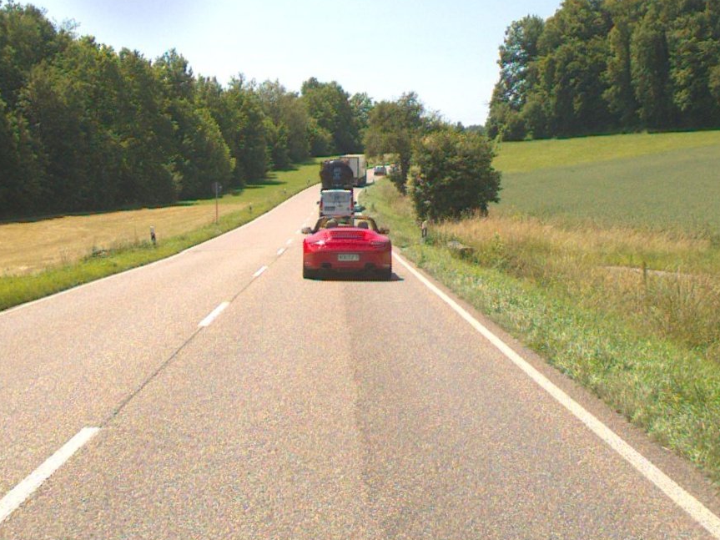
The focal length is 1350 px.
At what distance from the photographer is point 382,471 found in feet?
26.6

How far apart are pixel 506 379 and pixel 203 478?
5.13m

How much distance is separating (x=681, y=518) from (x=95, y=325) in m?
13.0

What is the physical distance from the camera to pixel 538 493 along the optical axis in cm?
743

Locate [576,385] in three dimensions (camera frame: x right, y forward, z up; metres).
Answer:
(1.92, 11.98, -0.97)

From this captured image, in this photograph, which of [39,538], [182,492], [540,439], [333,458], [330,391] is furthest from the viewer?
[330,391]

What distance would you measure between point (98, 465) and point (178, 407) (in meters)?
2.45

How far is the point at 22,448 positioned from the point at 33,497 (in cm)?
162

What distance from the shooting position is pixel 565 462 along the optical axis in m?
8.37

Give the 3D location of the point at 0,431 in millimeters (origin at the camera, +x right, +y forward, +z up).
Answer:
(-2582, 9752, -1099)

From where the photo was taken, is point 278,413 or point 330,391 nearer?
point 278,413

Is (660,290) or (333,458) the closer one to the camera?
(333,458)

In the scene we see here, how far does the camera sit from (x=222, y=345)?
15388mm

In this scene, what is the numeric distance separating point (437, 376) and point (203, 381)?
215cm

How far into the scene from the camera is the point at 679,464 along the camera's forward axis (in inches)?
330

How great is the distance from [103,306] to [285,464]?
14.9 meters

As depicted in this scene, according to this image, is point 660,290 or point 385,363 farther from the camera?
point 660,290

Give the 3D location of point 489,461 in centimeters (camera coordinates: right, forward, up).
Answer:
(79, 831, -112)

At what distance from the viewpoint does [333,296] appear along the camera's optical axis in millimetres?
23265

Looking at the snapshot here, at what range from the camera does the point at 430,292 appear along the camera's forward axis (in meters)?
24.5

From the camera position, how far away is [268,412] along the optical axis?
1028 centimetres

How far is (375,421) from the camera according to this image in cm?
986

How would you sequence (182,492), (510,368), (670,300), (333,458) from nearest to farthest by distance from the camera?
(182,492) → (333,458) → (510,368) → (670,300)
